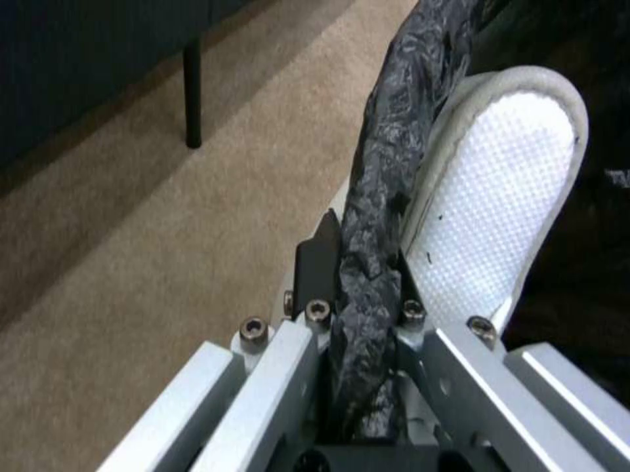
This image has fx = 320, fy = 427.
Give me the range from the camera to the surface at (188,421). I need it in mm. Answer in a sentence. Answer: The scene depth at the surface at (188,421) is 68 mm.
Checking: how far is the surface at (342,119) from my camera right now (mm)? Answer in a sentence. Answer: From the lens, the surface at (342,119) is about 653 mm away.
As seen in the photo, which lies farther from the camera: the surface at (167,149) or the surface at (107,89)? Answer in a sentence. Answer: For the surface at (167,149) versus the surface at (107,89), the deeper object is the surface at (167,149).
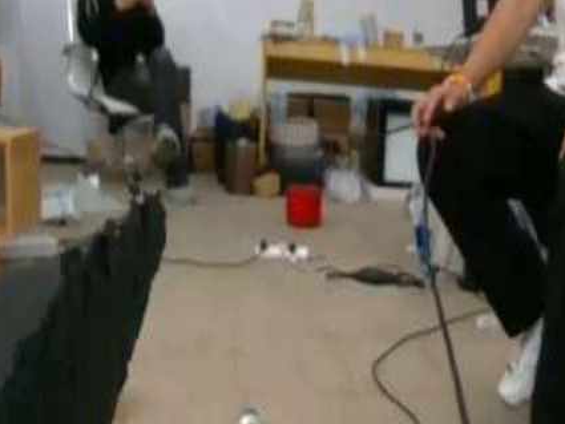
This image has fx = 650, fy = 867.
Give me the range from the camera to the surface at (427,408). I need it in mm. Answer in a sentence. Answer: The scene depth at the surface at (427,408) is 1511 mm.
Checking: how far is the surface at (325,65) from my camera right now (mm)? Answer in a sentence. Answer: From the lens, the surface at (325,65) is about 4382 mm away.
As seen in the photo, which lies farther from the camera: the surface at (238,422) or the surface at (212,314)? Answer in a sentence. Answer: For the surface at (238,422) versus the surface at (212,314), the deeper object is the surface at (212,314).
